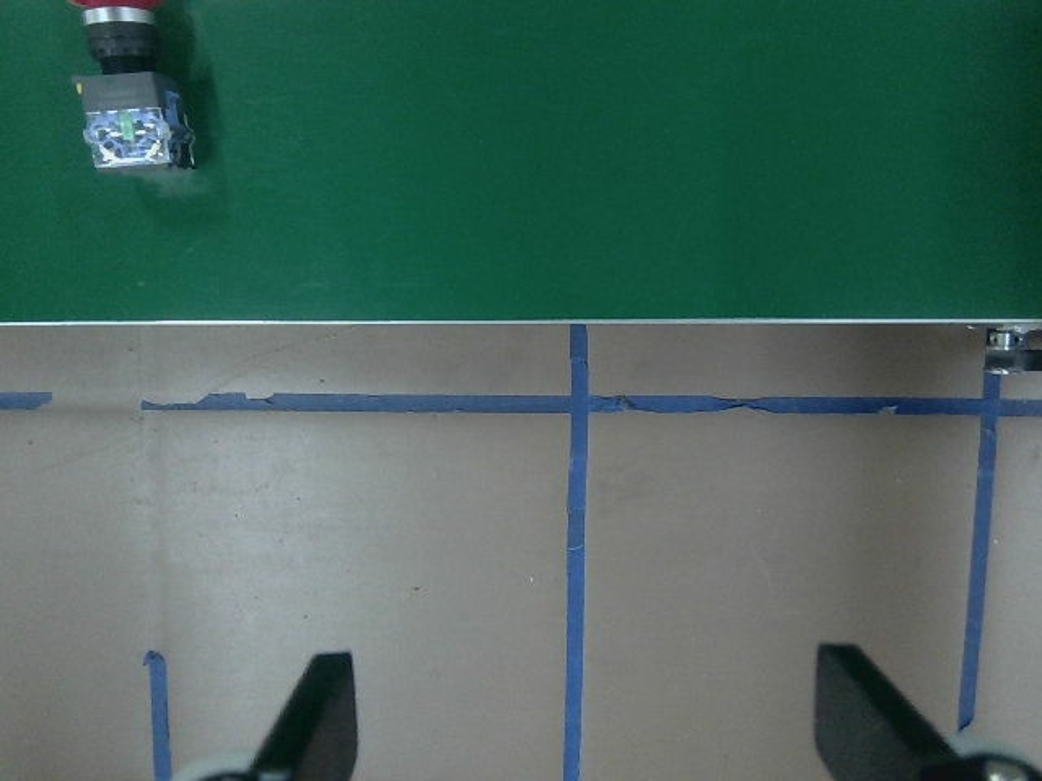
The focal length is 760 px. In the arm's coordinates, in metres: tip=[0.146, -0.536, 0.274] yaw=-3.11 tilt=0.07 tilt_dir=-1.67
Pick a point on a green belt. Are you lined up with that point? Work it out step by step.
Green belt: pixel (572, 165)
Going straight down, the gripper lands at: (542, 471)
Gap right in the picture ≈ 0.014 m
Gap up in the picture ≈ 0.155 m
Picture right, in the arm's axes = (cos(yaw), sin(yaw)) = (cos(-3.11), sin(-3.11)) = (-1.000, -0.032)
Picture up, in the arm's axes = (-sin(yaw), cos(yaw)) = (0.032, -1.000)
Move = gap right * picture right + gap up * picture up = 0.014 * (-1.000, -0.032) + 0.155 * (0.032, -1.000) = (-0.009, -0.155) m
Target = tip + move = (0.146, -0.536) + (-0.009, -0.155) = (0.137, -0.691) m
Length of the move = sqrt((-0.009)^2 + (-0.155)^2) = 0.155 m
Lined up (within 0.02 m)? 0.155 >= 0.02, so no
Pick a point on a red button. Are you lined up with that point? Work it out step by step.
Red button: pixel (127, 96)
Going straight down, the gripper lands at: (542, 471)
Gap right in the picture ≈ -0.181 m
Gap up in the picture ≈ 0.183 m
Picture right, in the arm's axes = (cos(yaw), sin(yaw)) = (cos(-3.11), sin(-3.11)) = (-1.000, -0.032)
Picture up, in the arm's axes = (-sin(yaw), cos(yaw)) = (0.032, -1.000)
Move = gap right * picture right + gap up * picture up = -0.181 * (-1.000, -0.032) + 0.183 * (0.032, -1.000) = (0.187, -0.177) m
Target = tip + move = (0.146, -0.536) + (0.187, -0.177) = (0.333, -0.713) m
Length of the move = sqrt(0.187^2 + (-0.177)^2) = 0.257 m
Lined up (within 0.02 m)? 0.257 >= 0.02, so no
